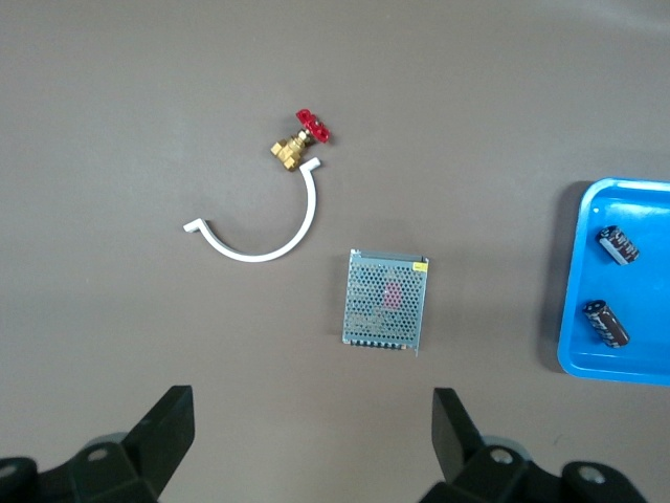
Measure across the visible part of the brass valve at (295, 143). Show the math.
Physical size ≈ 6.9 cm
Edge pixels: (280, 159), (318, 120)
Apparent size = √((318 − 280)² + (159 − 120)²) = 54 px
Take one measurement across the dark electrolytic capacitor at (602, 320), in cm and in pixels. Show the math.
Physical size ≈ 6.7 cm
Edge pixels: (590, 302), (621, 346)
Apparent size = √((621 − 590)² + (346 − 302)²) = 54 px
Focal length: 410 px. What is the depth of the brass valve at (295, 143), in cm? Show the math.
Depth = focal length × physical size / apparent size = 410 × 6.9 / 54 = 52.4 cm
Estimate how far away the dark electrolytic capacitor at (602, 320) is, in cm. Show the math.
Depth = focal length × physical size / apparent size = 410 × 6.7 / 54 = 50.9 cm
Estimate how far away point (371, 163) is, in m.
0.54
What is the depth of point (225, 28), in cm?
52.5
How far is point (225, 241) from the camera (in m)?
0.56
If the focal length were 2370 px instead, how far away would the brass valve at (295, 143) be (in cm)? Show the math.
Depth = focal length × physical size / apparent size = 2370 × 6.9 / 54 = 302.8 cm
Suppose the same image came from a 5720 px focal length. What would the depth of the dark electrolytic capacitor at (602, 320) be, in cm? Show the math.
Depth = focal length × physical size / apparent size = 5720 × 6.7 / 54 = 709.7 cm
